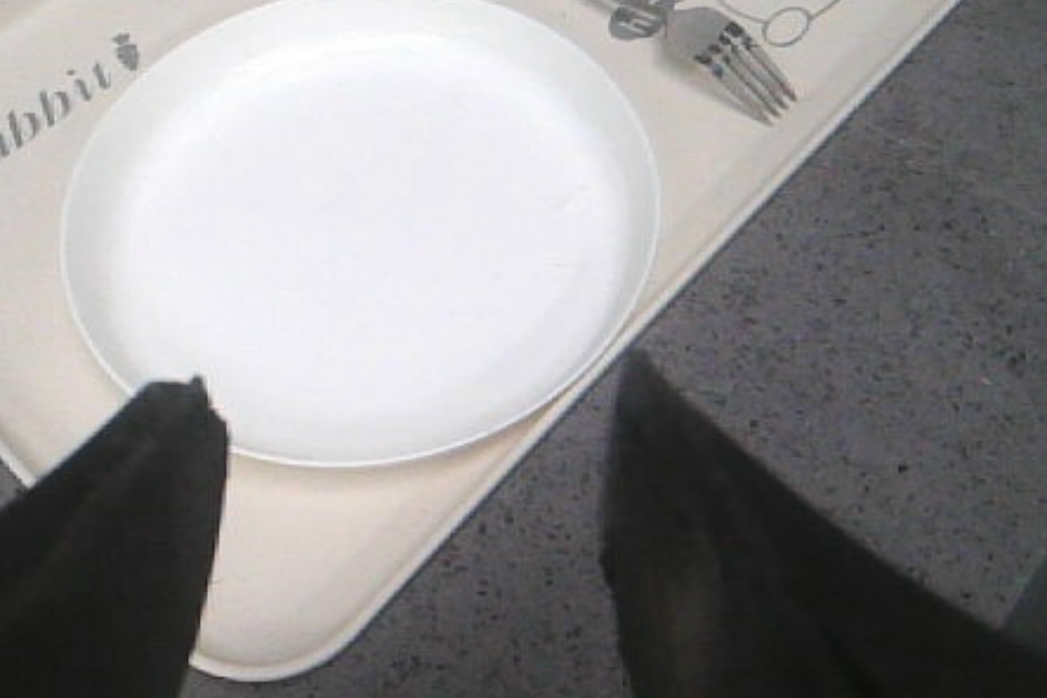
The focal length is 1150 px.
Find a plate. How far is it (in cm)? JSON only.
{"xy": [369, 211], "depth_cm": 37.4}
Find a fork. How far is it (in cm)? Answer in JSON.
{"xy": [699, 29], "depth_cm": 40.8}
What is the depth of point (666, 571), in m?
0.10
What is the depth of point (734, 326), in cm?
34.5
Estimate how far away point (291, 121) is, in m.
0.40
